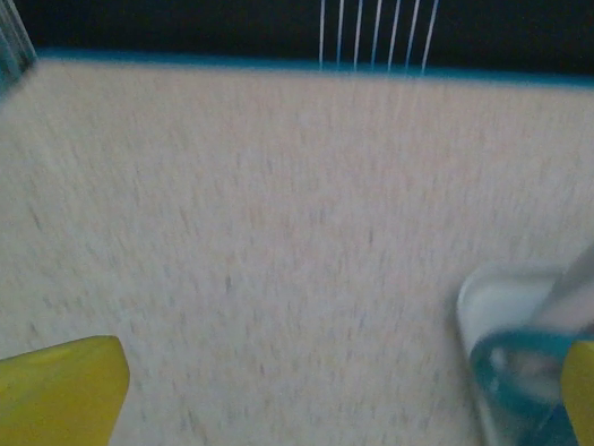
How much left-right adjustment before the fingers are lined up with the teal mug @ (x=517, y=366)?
Right by 7.7 cm.
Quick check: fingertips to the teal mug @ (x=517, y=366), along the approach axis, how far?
7.3 cm.
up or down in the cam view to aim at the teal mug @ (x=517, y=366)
Down.
